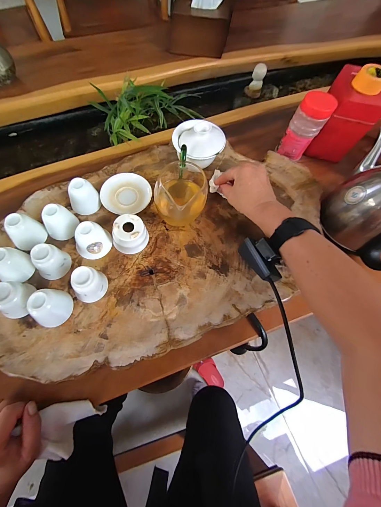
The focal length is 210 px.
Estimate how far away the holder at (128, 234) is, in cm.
35.4
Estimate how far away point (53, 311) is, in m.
0.27
